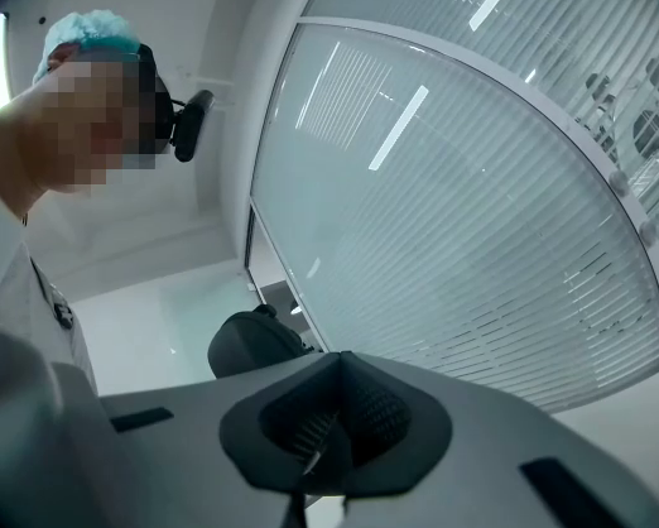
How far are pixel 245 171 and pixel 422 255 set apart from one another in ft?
4.263

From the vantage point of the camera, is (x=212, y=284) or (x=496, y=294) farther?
(x=212, y=284)

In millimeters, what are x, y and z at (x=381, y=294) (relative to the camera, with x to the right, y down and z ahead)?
(161, 96, 571)

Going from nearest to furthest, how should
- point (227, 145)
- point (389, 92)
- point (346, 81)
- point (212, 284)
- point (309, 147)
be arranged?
point (389, 92) < point (346, 81) < point (309, 147) < point (227, 145) < point (212, 284)

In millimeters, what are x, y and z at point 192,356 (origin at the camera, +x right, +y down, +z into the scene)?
(-1214, 824, 1399)

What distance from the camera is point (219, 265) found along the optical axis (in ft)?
6.277

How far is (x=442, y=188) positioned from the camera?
357mm

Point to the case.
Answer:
(254,345)

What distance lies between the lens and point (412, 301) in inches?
19.24

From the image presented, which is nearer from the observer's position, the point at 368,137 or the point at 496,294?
the point at 496,294

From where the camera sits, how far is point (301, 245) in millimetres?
883

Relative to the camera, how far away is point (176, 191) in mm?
1797

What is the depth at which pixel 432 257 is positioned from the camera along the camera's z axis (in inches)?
16.35

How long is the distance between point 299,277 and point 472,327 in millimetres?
778

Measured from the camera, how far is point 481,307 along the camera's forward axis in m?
0.343

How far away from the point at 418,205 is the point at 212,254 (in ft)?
7.504

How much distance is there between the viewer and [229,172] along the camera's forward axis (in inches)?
63.85

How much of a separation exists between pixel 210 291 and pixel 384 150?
1964mm
